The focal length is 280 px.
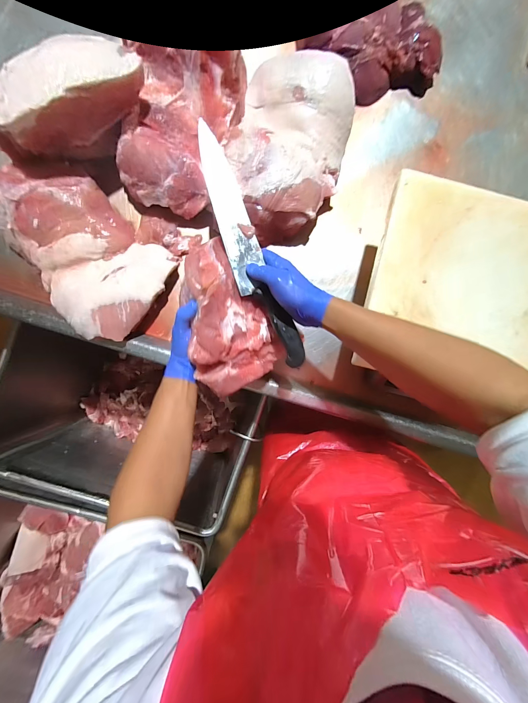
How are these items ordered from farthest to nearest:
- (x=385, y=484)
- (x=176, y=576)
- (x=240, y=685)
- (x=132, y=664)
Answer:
(x=385, y=484) → (x=176, y=576) → (x=132, y=664) → (x=240, y=685)

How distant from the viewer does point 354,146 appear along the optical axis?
56.4cm

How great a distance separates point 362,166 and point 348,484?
1.938ft

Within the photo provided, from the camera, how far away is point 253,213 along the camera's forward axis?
18.74 inches

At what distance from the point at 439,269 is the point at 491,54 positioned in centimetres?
53.4

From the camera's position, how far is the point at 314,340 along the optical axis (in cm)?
54.5

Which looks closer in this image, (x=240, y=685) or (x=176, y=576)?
(x=240, y=685)

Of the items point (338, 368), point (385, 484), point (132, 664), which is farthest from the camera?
point (338, 368)

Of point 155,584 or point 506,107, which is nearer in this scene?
point 155,584

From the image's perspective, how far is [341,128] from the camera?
0.49 meters

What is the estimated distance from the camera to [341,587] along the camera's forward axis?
7.00 inches

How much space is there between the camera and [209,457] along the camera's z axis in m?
1.09

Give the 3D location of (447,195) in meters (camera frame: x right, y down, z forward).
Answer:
(0.274, -0.232, 0.412)

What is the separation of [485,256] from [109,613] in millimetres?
608

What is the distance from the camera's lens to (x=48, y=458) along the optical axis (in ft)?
2.49

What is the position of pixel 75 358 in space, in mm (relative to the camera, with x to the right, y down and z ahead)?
(-686, 24, 1004)

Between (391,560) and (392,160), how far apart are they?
0.66m

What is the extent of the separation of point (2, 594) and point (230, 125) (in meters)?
1.49

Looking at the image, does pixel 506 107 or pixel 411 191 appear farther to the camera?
pixel 506 107

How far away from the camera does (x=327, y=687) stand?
137mm

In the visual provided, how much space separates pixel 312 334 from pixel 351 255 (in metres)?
0.17

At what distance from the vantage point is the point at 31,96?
369 millimetres

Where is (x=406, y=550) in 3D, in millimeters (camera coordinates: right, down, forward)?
(99, 139, 193)
